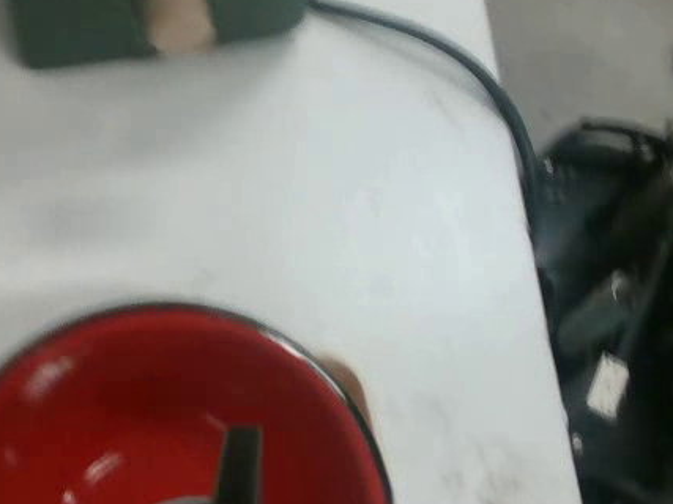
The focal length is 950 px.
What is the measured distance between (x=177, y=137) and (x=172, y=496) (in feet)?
0.537

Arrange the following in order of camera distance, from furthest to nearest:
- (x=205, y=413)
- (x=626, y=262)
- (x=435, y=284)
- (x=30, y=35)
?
(x=626, y=262)
(x=435, y=284)
(x=30, y=35)
(x=205, y=413)

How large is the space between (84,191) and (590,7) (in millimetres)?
883

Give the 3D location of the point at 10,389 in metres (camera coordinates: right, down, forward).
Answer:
(-0.110, 0.047, 0.318)

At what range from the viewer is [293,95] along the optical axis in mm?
457

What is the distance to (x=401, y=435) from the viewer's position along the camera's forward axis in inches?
15.97

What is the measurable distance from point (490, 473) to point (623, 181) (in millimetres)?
549

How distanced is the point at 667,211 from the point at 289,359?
506 mm

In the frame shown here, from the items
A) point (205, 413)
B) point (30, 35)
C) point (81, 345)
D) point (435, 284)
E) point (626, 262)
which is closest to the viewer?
point (81, 345)

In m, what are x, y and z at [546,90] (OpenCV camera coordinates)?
(0.238, -0.184, 1.103)

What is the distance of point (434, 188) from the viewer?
45.2cm

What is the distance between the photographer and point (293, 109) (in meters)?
0.454

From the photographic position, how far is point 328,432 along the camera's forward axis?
34.3 cm

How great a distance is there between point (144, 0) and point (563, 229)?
0.585 m

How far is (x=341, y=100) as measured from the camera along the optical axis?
460 millimetres

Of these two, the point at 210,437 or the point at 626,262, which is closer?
the point at 210,437

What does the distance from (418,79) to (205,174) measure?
0.117 metres

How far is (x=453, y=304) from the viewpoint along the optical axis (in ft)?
1.417

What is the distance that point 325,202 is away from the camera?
0.439 metres

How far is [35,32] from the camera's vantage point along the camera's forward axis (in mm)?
400

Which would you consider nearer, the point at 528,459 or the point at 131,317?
the point at 131,317

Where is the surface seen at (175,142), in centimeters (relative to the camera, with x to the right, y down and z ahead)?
(-7.4, -5.0, 43.7)
